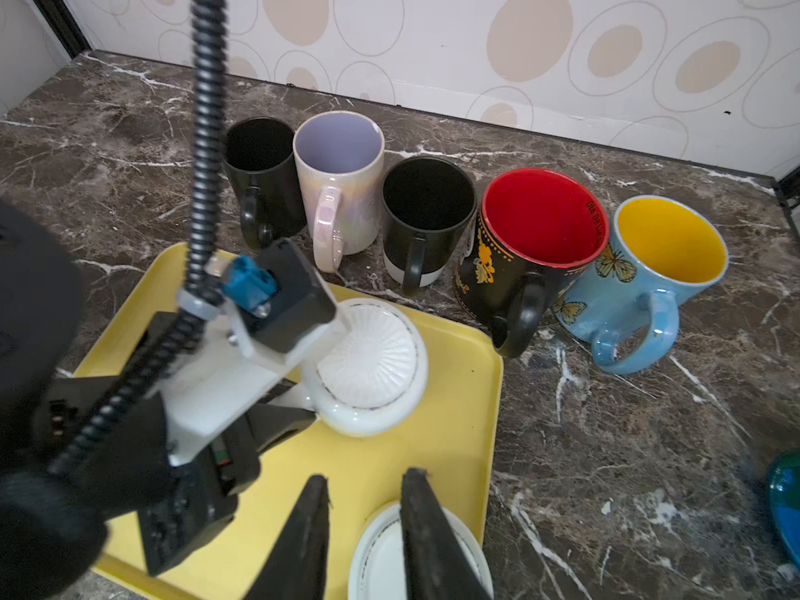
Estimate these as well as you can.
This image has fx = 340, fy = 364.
(1) Imagine sliding the yellow tray @ x=441, y=440 to where the white mug @ x=338, y=142 is: how far left/right, up/down and forward/back does it go, by the camera's axes? Give it in cm. Positive means right and up and forward.
Solution: [-9.6, 26.9, 5.1]
(2) Does the white mug @ x=338, y=142 come in wider than 4 centimeters?
Solution: Yes
(3) which way does the black mug @ x=428, y=190 move in the image to get to the yellow tray @ x=441, y=440, up or down?
Solution: down
